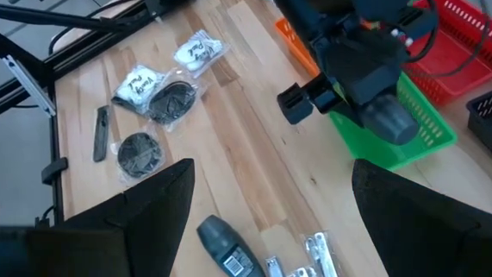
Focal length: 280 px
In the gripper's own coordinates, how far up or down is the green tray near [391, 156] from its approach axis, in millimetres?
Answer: Down 122 mm
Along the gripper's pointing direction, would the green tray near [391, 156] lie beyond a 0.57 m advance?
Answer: Nope
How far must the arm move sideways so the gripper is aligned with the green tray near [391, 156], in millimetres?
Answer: Right 187 mm
